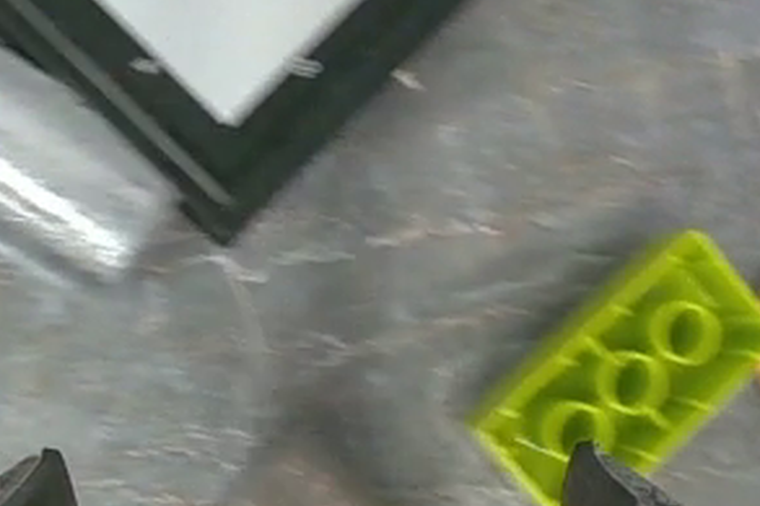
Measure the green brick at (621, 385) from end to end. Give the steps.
Real size ≈ 6.4 cm
Opposite edges: (516, 482), (738, 279)
Apparent size = √((738 - 516)² + (482 - 279)²) = 301 px
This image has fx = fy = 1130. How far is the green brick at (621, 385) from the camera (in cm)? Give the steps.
Depth = focal length × real size / apparent size = 1130 × 6.4 / 301 = 24.0 cm
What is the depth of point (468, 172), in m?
0.253
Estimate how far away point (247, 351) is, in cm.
24.8
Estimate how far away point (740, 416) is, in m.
0.264
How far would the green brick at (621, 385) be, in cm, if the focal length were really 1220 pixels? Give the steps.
Depth = focal length × real size / apparent size = 1220 × 6.4 / 301 = 25.9 cm
